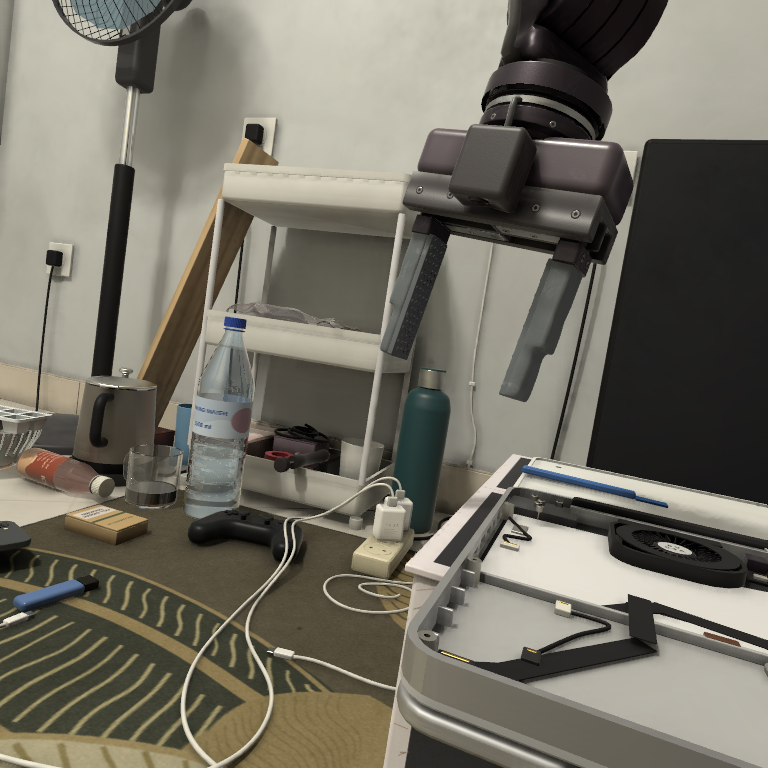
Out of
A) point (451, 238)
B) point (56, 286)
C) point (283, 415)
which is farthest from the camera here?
point (56, 286)

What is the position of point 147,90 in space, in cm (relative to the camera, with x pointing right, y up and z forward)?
(-49.9, 61.9, 115.4)

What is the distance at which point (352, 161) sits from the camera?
3.741 feet

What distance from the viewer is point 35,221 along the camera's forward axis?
1470 millimetres

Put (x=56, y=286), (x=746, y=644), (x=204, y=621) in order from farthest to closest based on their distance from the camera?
(x=56, y=286) > (x=204, y=621) > (x=746, y=644)

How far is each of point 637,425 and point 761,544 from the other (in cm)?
45.6

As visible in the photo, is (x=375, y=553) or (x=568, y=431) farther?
(x=568, y=431)

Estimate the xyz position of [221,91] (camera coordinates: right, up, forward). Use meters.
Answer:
(-0.372, 0.670, 1.252)

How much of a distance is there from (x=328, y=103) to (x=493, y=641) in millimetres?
1202

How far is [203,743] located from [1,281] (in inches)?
61.25

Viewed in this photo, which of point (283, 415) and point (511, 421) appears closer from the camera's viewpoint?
point (511, 421)

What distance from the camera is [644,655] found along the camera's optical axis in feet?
0.594

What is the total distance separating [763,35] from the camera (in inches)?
34.74

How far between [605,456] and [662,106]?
2.057ft

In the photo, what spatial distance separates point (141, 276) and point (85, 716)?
3.705 ft

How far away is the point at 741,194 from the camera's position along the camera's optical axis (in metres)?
0.689

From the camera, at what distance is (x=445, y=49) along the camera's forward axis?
1067 mm

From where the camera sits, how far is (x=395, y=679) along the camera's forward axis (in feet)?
1.685

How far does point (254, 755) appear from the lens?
15.66 inches

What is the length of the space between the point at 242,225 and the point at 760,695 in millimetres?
1098

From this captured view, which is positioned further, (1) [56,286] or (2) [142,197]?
(1) [56,286]

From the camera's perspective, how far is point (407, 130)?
1.097 m

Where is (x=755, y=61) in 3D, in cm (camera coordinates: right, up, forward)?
(60.2, 52.3, 88.7)
